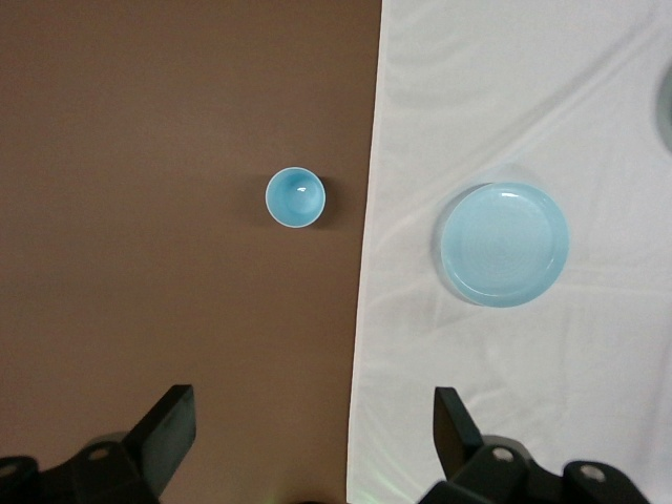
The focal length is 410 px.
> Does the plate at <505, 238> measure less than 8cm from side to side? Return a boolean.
False
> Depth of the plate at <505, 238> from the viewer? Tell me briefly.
Depth: 59.6cm.
